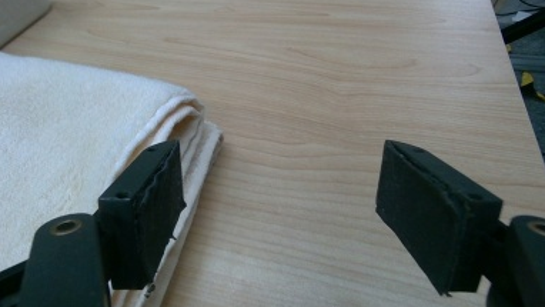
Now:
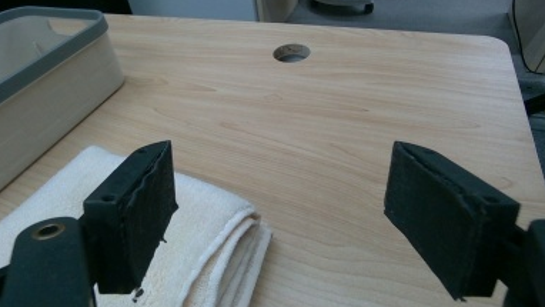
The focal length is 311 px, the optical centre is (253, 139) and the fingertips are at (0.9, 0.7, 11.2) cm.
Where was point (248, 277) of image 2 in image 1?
[194, 177]
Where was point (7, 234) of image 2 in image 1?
out of view
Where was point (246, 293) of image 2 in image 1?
[190, 193]
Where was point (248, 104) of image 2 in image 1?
[196, 19]
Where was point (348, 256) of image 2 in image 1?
[309, 152]
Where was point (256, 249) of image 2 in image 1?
[201, 147]
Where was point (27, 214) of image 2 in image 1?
out of view
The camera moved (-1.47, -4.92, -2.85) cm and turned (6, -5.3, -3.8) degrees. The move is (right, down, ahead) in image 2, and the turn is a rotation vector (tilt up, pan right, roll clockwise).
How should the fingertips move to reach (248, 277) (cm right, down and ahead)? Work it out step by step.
Same point in image 1: (194, 177)
Lens distortion: small
Without the rotation = (194, 177) rotated by (-6, 5.3, 3.8) degrees = (219, 207)
Shift in y = 207 - 277 = -70 px
Pixels from centre = 207 - 139 = 68 px
Depth = (focal length * move down - pixels from centre * move ahead) / shift = (311 * (-4.92) - 68 * (-2.85)) / (-70) = (-1530.12 - (-193.8)) / (-70) = -1336.32 / (-70) = 19.1 cm
Right of the camera = (x - centre x) * depth / focal length = (248 - 253) * 19.1 / 311 = -0.3 cm
Down from the camera = (y - centre y) * depth / focal length = (277 - 139) * 19.1 / 311 = 8.5 cm
Offset = (right, down, depth) - fingertips = (-0.3, 8.5, 19.1) - (0.9, 0.7, 11.2) = (-1.2, 7.8, 7.9) cm
Between the fingers? no
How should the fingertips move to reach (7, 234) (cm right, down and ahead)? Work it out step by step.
Same point in image 1: out of view, so can't triangulate
Depth ~ 18.9 cm
Right of the camera ~ -15.1 cm
Down from the camera ~ 5.9 cm
Offset = (right, down, depth) - fingertips = (-15.1, 5.9, 18.9) - (0.9, 0.7, 11.2) = (-16.0, 5.2, 7.7) cm
Between the fingers? no
